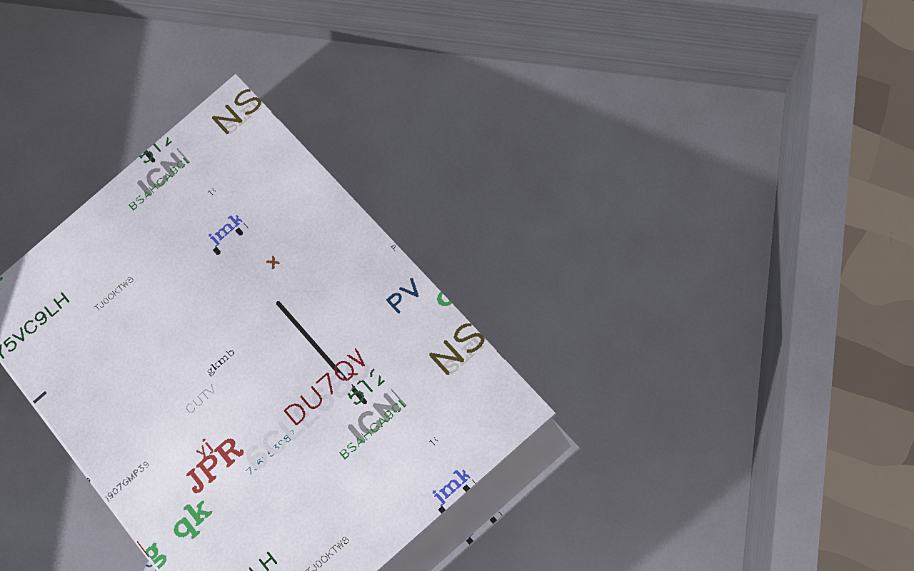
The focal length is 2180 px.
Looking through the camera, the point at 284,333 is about 65.9 cm away.
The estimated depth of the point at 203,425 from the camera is 65.4 cm.
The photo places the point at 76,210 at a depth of 70.5 cm.
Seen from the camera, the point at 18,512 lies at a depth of 71.0 cm.
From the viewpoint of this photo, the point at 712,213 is 73.6 cm away.
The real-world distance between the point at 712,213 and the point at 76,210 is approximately 21.2 cm.
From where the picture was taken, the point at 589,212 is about 73.6 cm away.
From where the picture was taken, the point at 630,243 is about 73.3 cm away.
